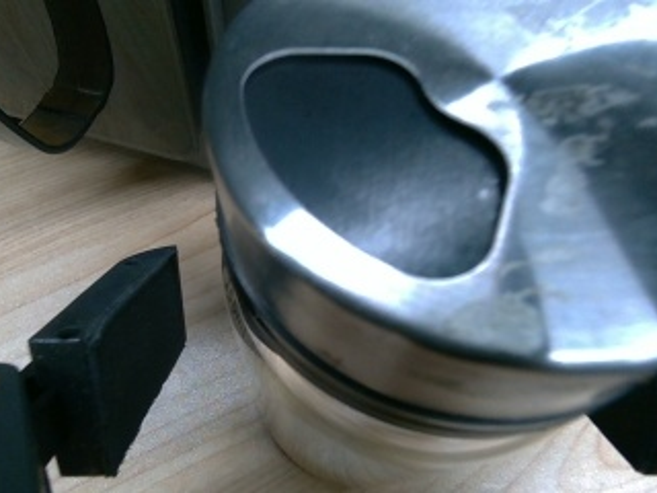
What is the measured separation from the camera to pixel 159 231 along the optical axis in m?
0.149

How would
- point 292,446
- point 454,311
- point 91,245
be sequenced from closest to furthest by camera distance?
point 454,311 → point 292,446 → point 91,245

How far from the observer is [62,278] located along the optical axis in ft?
0.449

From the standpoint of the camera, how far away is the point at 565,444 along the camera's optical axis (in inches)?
4.96

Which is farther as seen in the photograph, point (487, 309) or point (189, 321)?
point (189, 321)

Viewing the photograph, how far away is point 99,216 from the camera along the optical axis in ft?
0.493

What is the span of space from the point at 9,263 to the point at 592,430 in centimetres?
18.3

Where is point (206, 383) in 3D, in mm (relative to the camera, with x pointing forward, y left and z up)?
(127, 35, -39)

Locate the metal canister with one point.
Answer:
[448,237]

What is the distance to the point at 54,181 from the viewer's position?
155 mm

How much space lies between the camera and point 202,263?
14.5cm

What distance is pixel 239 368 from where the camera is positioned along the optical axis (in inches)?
5.12

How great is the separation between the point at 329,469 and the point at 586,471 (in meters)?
0.072

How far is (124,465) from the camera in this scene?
0.369 ft

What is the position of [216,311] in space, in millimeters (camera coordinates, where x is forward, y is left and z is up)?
(138, 35, -20)

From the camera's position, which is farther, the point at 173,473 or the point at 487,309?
the point at 173,473

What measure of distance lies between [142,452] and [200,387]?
0.022 m
